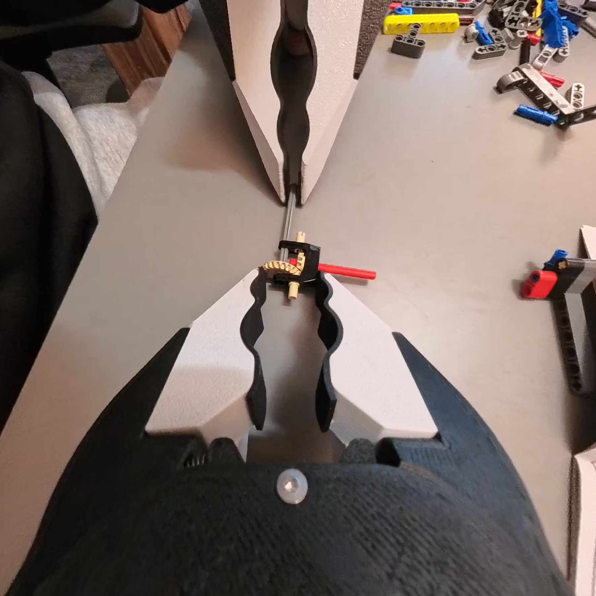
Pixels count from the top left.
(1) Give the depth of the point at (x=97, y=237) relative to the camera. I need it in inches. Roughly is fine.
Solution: ~7 inches
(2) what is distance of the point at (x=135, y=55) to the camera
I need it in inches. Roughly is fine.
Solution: ~25 inches
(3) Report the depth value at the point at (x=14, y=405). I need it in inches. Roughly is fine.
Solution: ~6 inches
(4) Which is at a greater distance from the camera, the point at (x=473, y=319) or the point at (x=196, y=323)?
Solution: the point at (x=473, y=319)
